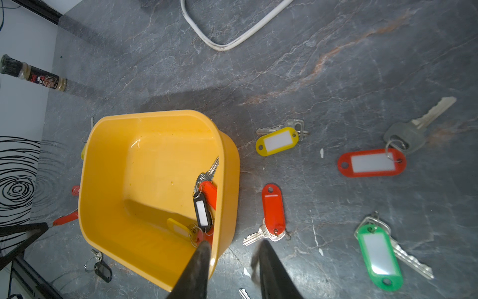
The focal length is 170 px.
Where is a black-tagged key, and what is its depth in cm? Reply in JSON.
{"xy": [102, 269], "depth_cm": 31.1}
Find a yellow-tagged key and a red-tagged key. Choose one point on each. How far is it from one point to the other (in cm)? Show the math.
Yellow-tagged key: at (281, 140), depth ≈ 18.6 cm
Red-tagged key: at (272, 204), depth ≈ 18.4 cm
Gap across the image ≈ 6.7 cm
Depth gap = 18.6 − 18.4 = 0.2 cm
Distance = √(gap across the image² + depth gap²) = √(6.7² + 0.2²) = 6.7 cm
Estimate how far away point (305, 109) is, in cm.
18.1
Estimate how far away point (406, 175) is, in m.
0.141
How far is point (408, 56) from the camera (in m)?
0.147
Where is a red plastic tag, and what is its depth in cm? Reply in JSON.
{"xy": [366, 163], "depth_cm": 15.1}
